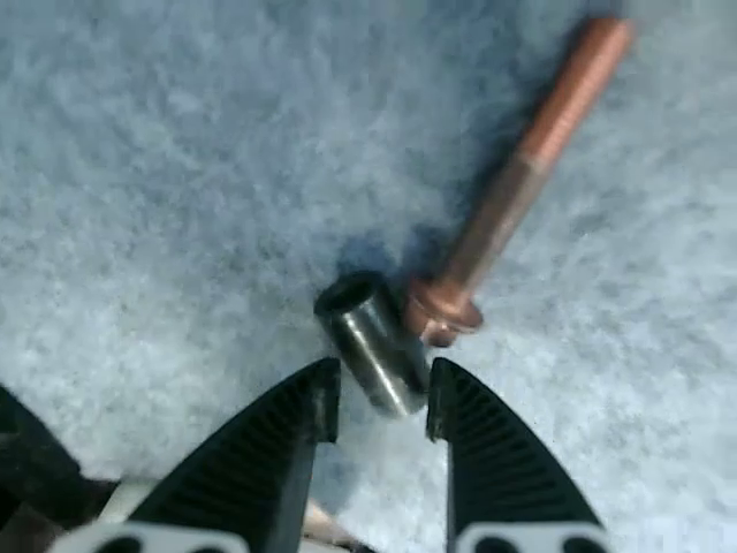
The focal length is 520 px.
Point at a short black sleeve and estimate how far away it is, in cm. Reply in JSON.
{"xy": [375, 340], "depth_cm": 11.7}
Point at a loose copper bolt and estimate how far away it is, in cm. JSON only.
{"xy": [519, 191], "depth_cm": 11.1}
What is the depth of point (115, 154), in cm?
11.8
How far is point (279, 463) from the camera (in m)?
0.093
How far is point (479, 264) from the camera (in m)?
0.118
